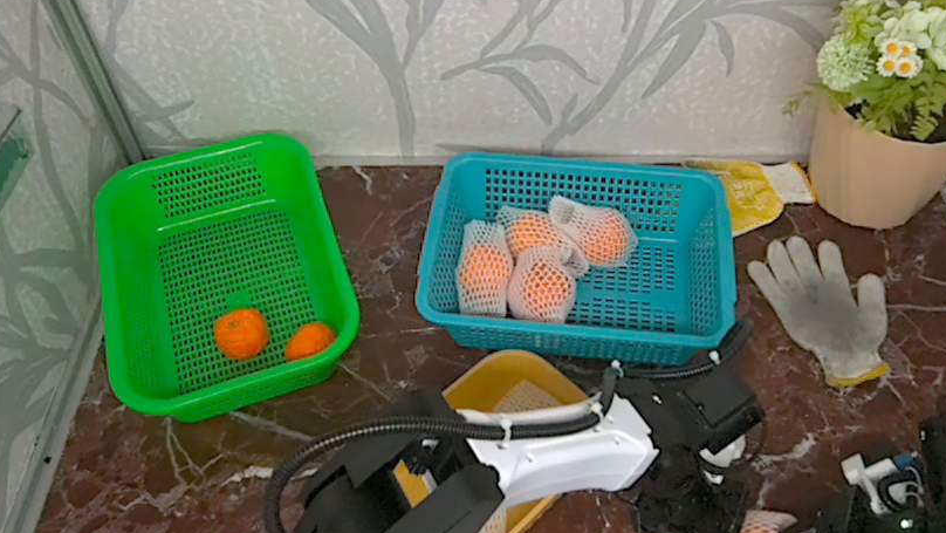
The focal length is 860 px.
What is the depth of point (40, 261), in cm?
103.8
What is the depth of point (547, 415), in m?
0.617
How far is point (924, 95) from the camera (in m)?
0.913
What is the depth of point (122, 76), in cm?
114.4
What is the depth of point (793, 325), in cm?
105.5
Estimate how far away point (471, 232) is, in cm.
105.8
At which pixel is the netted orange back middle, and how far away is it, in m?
(605, 238), 1.056 m
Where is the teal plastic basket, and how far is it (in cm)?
(676, 294), 109.2 cm
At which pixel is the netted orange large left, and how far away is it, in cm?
(485, 271), 102.0 cm
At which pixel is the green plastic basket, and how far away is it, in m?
(168, 230), 1.142 m
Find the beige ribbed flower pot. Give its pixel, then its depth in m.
(859, 176), 1.083 m
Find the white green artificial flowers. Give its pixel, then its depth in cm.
(898, 66), 88.4 cm
